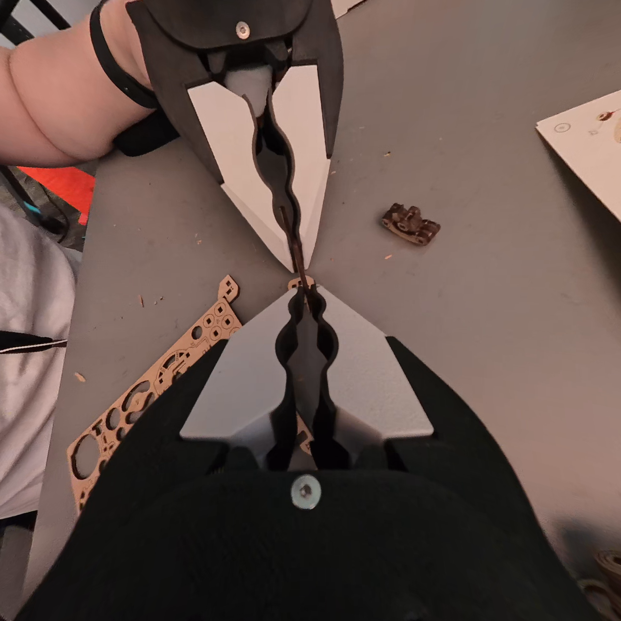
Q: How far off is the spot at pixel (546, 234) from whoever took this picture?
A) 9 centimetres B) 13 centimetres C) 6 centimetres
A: B
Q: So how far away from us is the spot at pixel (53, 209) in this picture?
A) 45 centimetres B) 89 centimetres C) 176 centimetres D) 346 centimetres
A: C
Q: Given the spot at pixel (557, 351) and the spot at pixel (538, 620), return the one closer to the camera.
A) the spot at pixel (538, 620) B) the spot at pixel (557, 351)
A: A
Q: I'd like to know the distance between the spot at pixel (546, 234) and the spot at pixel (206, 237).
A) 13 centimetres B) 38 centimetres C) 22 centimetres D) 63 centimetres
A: C
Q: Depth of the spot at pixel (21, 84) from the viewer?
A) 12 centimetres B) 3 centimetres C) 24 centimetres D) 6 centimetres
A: C
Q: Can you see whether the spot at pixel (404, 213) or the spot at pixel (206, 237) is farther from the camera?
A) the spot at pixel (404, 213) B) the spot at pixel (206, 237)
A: B
